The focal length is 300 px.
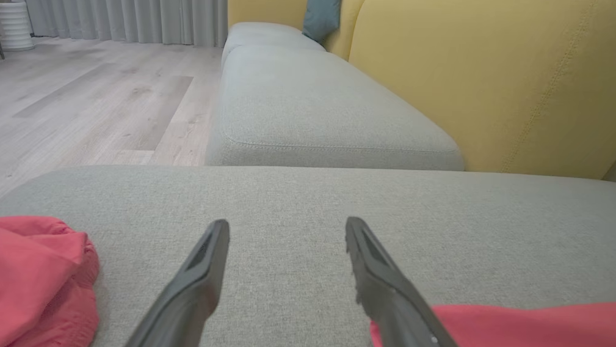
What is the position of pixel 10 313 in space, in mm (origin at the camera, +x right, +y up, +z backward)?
(-163, -76, -139)

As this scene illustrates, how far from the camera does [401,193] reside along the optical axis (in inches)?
15.24

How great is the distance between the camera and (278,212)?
317 millimetres

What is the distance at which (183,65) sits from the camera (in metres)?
2.519

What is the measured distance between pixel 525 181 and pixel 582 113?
25.2 centimetres

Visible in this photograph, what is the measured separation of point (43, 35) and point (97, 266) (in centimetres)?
418.2

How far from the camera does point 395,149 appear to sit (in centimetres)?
63.7

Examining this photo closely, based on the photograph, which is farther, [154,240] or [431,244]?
[431,244]

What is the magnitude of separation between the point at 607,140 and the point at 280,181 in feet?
2.333

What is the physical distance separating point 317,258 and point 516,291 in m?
0.175

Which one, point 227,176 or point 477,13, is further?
point 477,13

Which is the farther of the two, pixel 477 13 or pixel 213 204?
pixel 477 13

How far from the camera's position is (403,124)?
0.703m

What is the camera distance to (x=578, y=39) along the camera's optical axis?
551mm

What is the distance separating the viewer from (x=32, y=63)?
208.9cm

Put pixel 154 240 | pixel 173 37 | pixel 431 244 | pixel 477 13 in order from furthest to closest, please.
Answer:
pixel 173 37
pixel 477 13
pixel 431 244
pixel 154 240

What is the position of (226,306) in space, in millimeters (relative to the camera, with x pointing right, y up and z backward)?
(-61, -99, -209)

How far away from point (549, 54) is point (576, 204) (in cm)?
30.9

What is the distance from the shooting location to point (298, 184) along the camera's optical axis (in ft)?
1.257

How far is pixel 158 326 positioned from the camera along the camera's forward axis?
5.9cm

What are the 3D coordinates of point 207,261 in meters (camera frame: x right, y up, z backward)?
(-0.028, -0.024, -0.079)

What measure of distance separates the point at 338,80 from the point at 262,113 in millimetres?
397

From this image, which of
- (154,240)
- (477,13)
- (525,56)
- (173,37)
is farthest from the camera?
(173,37)
